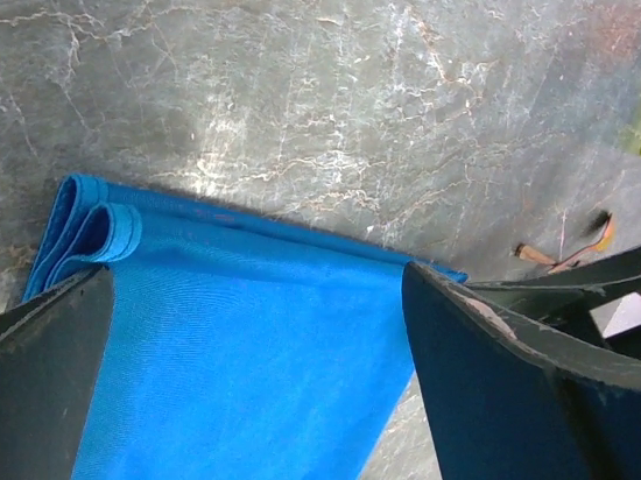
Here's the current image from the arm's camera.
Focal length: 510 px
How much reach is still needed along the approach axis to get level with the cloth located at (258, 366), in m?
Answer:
The cloth located at (258, 366) is 0.007 meters ahead.
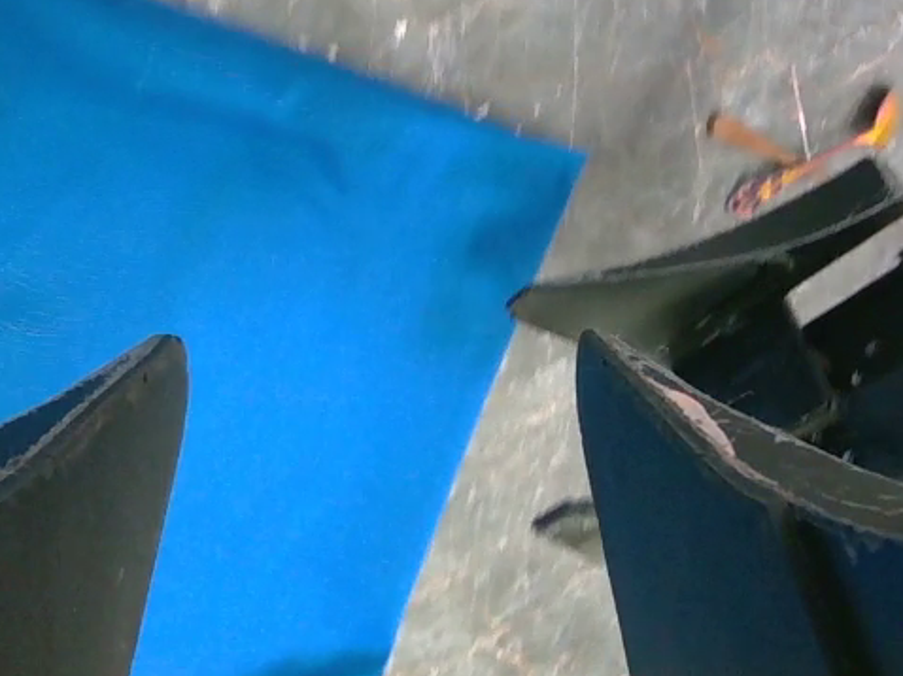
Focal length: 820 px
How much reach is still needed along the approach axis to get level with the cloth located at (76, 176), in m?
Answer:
The cloth located at (76, 176) is 0.068 meters ahead.
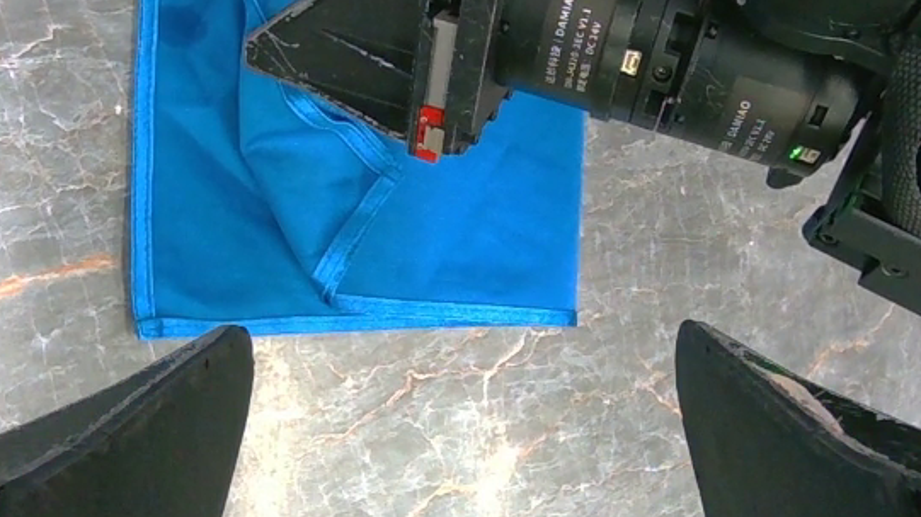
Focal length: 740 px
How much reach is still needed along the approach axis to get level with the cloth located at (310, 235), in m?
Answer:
The cloth located at (310, 235) is 0.146 meters ahead.
